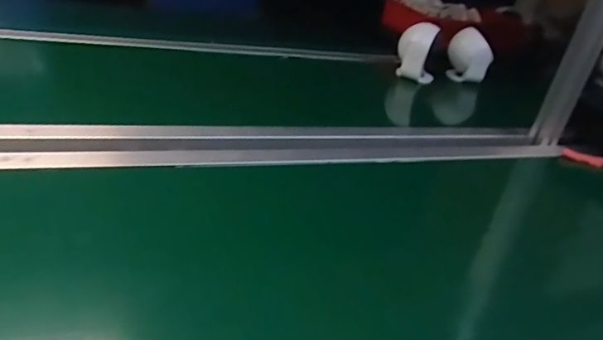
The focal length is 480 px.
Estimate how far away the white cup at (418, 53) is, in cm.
130.8
